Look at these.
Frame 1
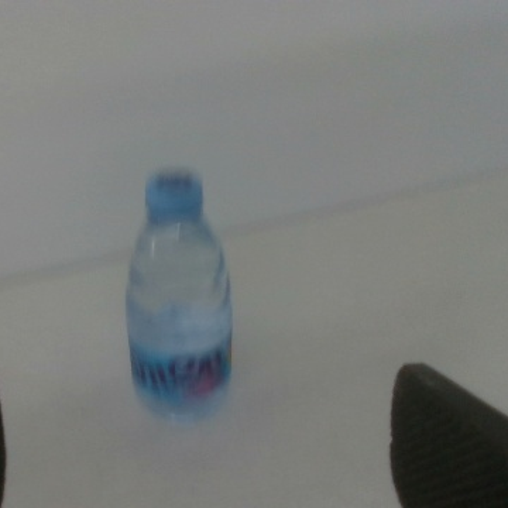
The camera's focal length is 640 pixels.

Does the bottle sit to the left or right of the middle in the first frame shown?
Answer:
left
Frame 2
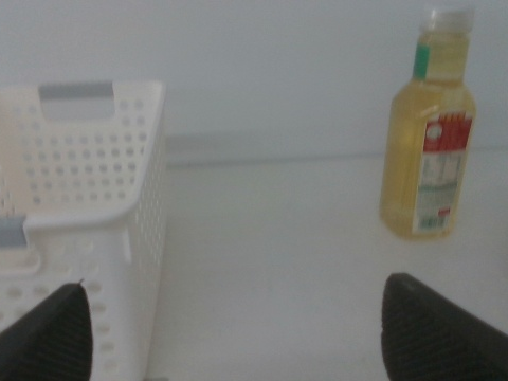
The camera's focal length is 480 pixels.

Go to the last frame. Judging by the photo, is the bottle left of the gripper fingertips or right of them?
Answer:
right
